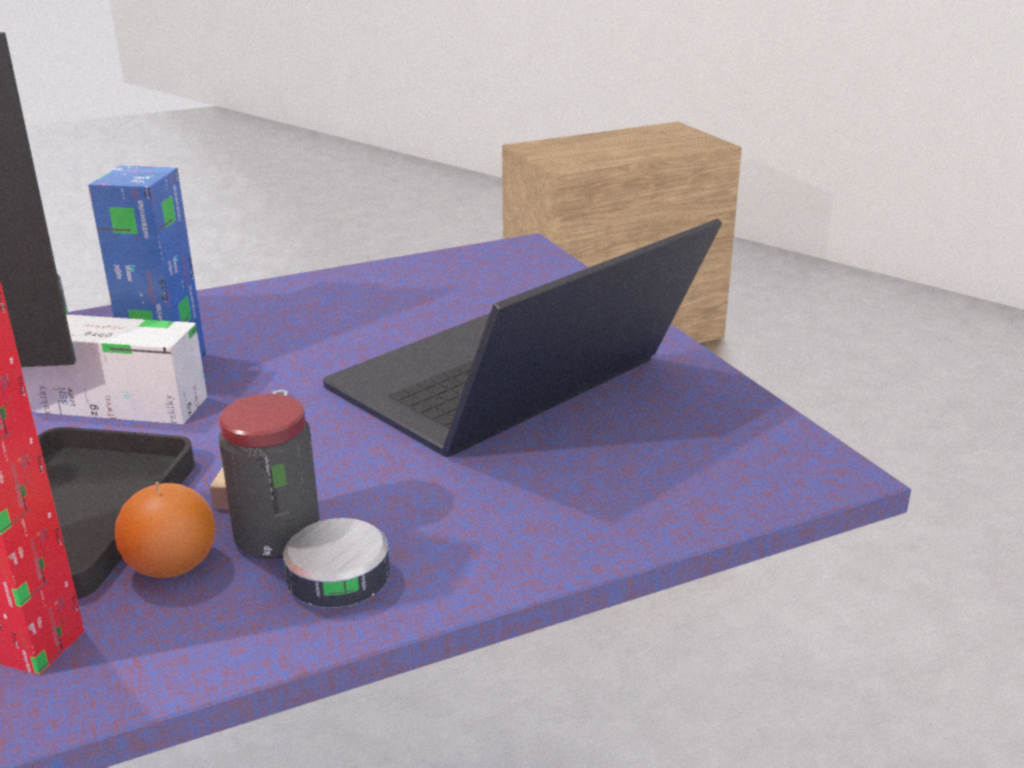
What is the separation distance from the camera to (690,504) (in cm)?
100.3

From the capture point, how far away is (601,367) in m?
1.184

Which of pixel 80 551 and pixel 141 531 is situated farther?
pixel 80 551

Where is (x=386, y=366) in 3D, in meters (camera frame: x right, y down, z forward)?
(-0.142, -0.020, 1.233)

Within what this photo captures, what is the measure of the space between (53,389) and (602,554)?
617 mm

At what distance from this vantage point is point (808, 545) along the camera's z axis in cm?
207.0

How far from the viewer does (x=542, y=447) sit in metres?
1.095

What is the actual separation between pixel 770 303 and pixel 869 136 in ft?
1.907

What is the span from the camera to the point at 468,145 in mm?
4251

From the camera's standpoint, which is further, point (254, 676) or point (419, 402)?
point (419, 402)

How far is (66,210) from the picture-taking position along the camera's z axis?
388.5 centimetres

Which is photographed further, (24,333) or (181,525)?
(24,333)

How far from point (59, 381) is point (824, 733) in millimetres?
1198

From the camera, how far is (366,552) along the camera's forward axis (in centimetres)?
88.2

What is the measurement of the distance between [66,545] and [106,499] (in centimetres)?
7.3

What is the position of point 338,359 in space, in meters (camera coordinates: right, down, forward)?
(-0.204, -0.029, 1.277)

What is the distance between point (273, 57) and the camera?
191.33 inches
